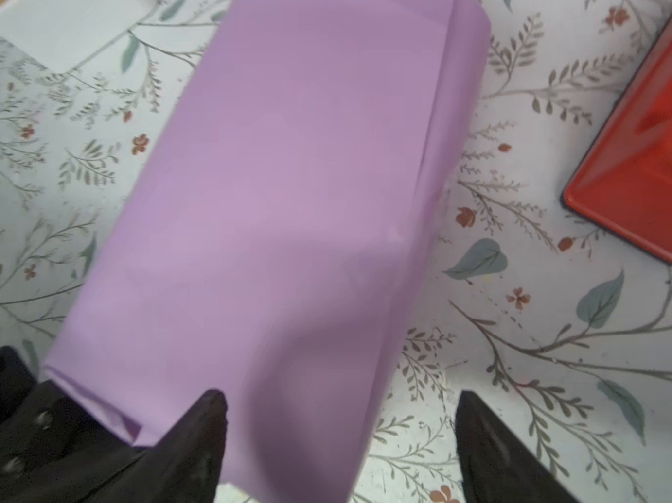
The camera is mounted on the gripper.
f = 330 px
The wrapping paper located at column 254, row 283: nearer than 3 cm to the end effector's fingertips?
No
